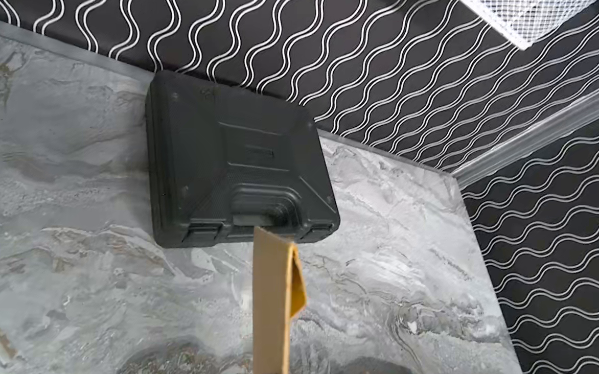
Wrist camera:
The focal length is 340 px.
Which is closest to the camera between the spot at pixel (21, 335) and the spot at pixel (478, 204)?
A) the spot at pixel (21, 335)
B) the spot at pixel (478, 204)
A
What's the distance to the spot at pixel (459, 28) from the camera position?
A) 29.8cm
B) 51.8cm
B
What distance is the spot at pixel (515, 185) from the camera at?
A) 159.9cm
B) 321.8cm
C) 79.5cm
C
Farther one, the spot at pixel (20, 129) or the spot at pixel (566, 359)?
A) the spot at pixel (20, 129)
B) the spot at pixel (566, 359)
B
Need depth of the spot at pixel (101, 101) from the camera.
A) 82.0cm
B) 39.8cm
B
